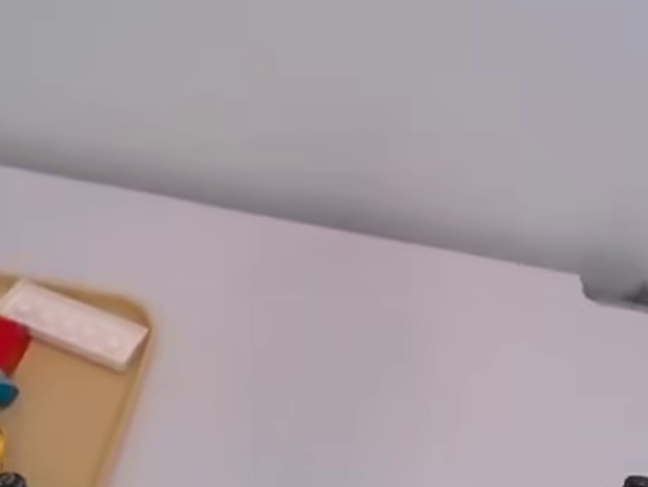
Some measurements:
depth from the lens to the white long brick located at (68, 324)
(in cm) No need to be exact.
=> 42cm
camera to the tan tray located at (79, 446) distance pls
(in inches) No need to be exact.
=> 15in
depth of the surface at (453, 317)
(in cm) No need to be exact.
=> 50cm
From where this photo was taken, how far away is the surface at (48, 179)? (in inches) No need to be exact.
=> 21in
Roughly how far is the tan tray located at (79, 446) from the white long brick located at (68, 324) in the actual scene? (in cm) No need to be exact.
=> 8cm
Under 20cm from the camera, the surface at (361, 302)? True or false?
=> false
